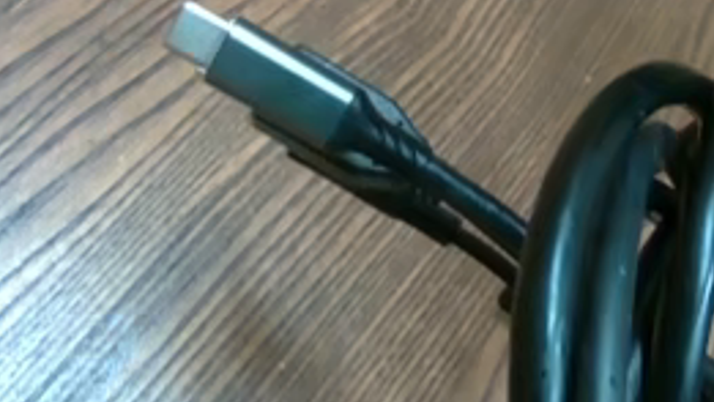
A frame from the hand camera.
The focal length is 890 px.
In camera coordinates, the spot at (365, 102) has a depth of 14.4 centimeters.
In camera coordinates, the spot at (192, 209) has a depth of 26.6 centimeters.
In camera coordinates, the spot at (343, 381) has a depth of 25.7 centimeters.
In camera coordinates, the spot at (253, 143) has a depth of 27.9 centimeters.
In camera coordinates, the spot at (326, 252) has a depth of 27.1 centimeters.
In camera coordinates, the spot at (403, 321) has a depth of 26.9 centimeters.
